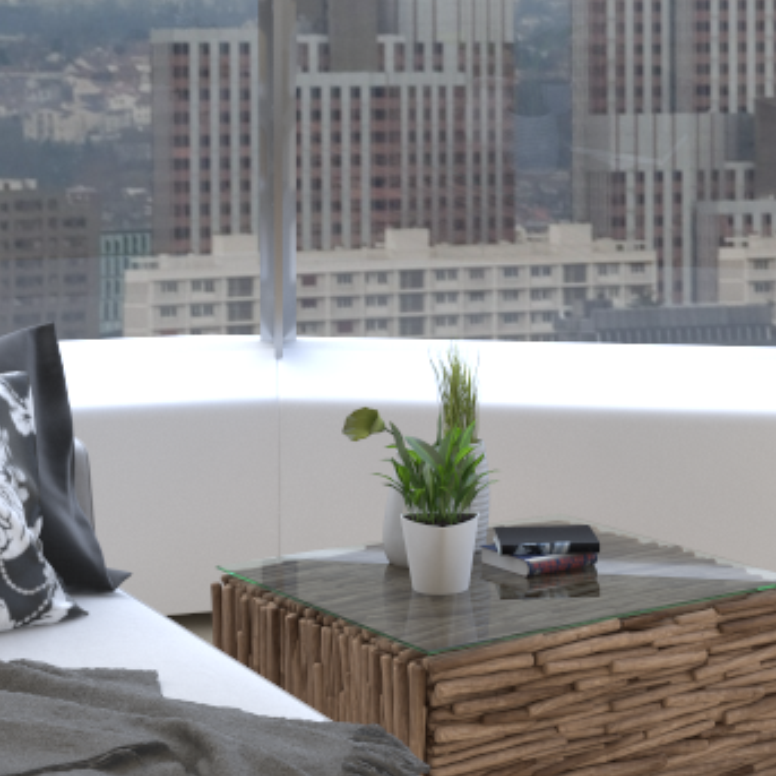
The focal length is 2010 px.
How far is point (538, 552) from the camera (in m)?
4.444
